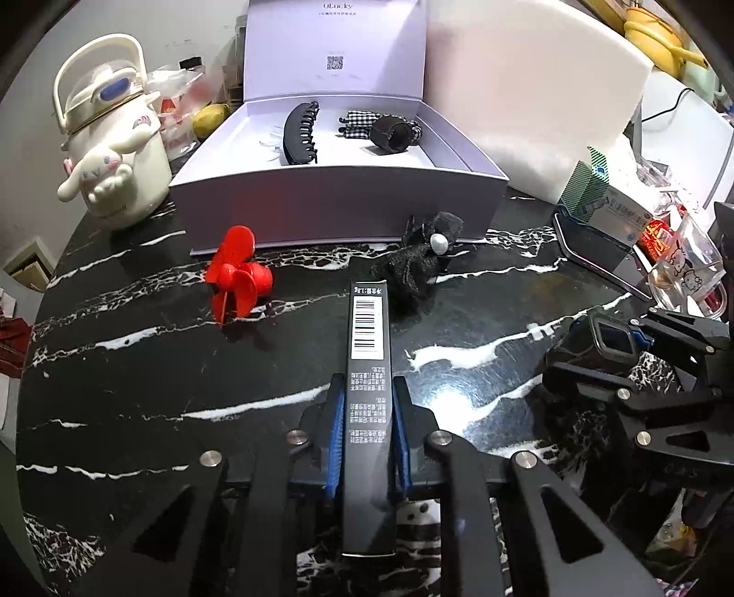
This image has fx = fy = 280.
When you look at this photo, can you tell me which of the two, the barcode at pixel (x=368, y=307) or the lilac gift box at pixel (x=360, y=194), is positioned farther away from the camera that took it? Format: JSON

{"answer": "lilac gift box"}

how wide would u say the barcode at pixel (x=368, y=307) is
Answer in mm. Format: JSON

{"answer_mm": 13}

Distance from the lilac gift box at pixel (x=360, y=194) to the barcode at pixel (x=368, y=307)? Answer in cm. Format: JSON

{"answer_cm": 8}

